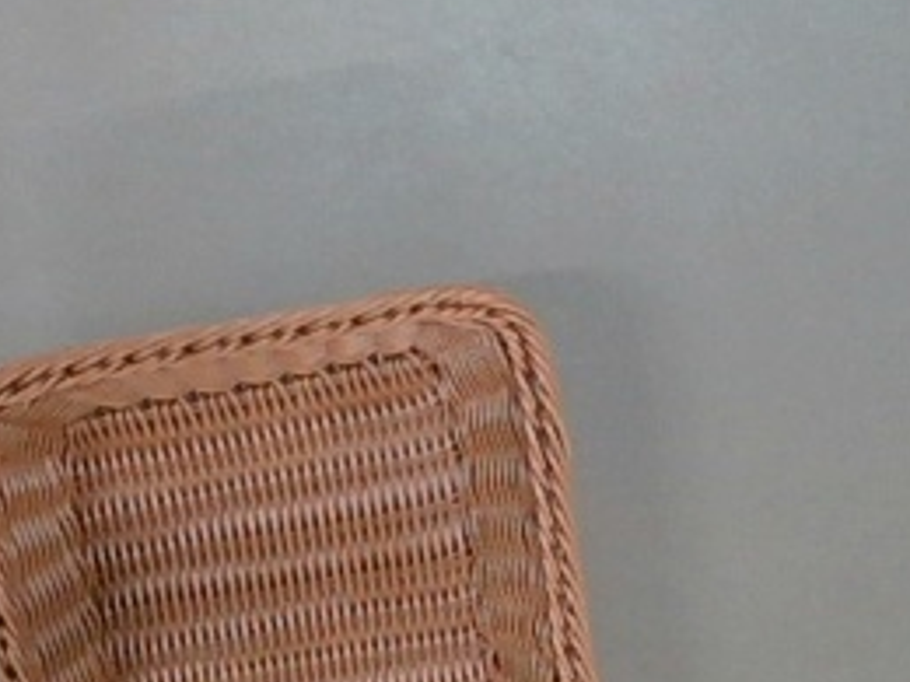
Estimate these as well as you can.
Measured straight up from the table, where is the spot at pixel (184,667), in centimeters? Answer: Approximately 0.0 centimeters.
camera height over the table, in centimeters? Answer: Approximately 58.6 centimeters.
